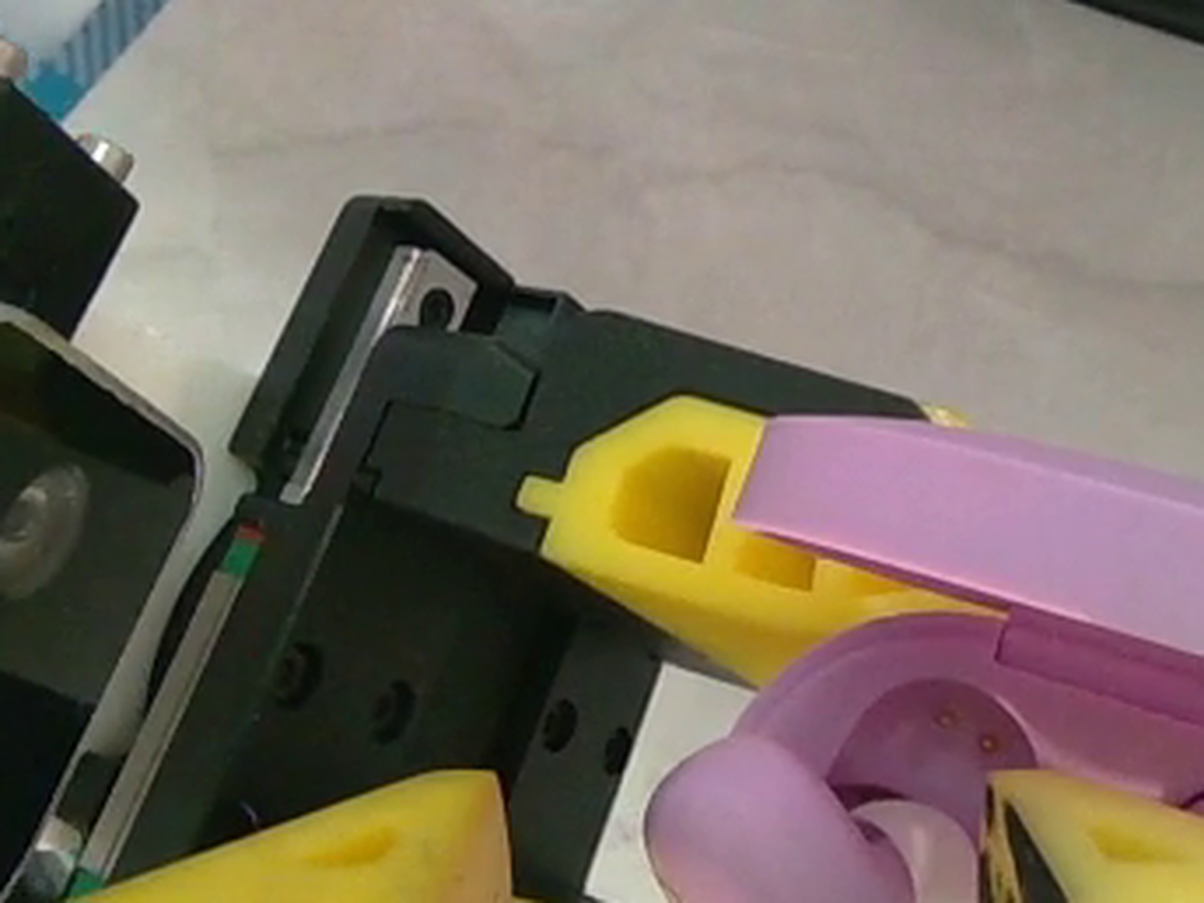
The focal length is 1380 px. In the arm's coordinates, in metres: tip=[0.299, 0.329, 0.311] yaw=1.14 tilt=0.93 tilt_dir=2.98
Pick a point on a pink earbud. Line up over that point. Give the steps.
Pink earbud: at (799, 890)
Spot straight below the gripper: (754, 847)
Offset right in the picture: about 0.002 m
Offset up in the picture: about -0.002 m
Picture right, in the arm's axes = (cos(yaw), sin(yaw)) = (cos(1.14), sin(1.14)) = (0.418, 0.909)
Picture up, in the arm's axes = (-sin(yaw), cos(yaw)) = (-0.909, 0.418)
Move = offset right * picture right + offset up * picture up = 0.002 * (0.418, 0.909) + (-0.002) * (-0.909, 0.418) = (0.003, 0.001) m
Target = tip + move = (0.299, 0.329) + (0.003, 0.001) = (0.302, 0.330) m
Distance to move = sqrt(0.003^2 + 0.001^2) = 0.003 m
Lined up before moving (within 0.02 m)? 0.003 < 0.02, so yes
